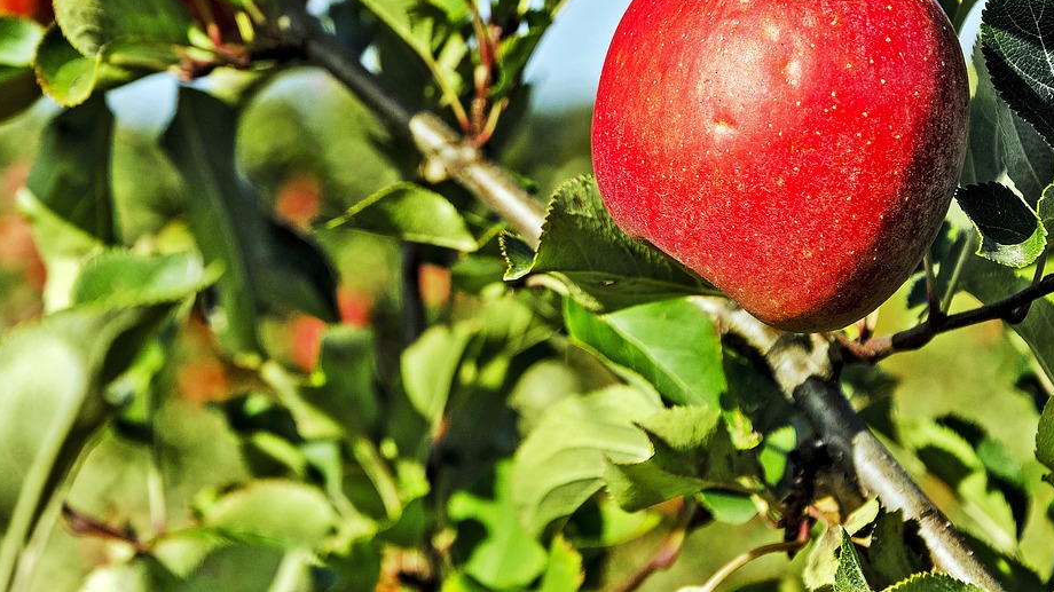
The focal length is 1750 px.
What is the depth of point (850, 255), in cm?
34.7
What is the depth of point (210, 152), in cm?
59.8
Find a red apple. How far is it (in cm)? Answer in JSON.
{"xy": [783, 128], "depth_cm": 34.1}
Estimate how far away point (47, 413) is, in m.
0.350
